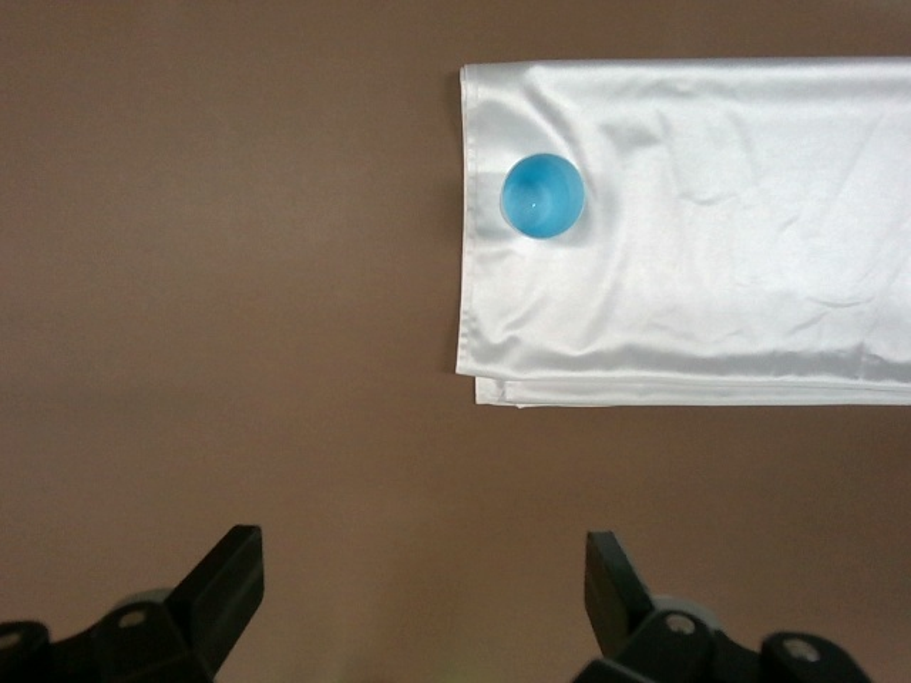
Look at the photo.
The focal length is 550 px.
Prompt: Width across the blue cup, please. Round it. Spell it out.
Response: Seven centimetres.

Prompt: What's the camera depth reading for the blue cup? Round it. Spell it out.
Response: Forty-nine centimetres.

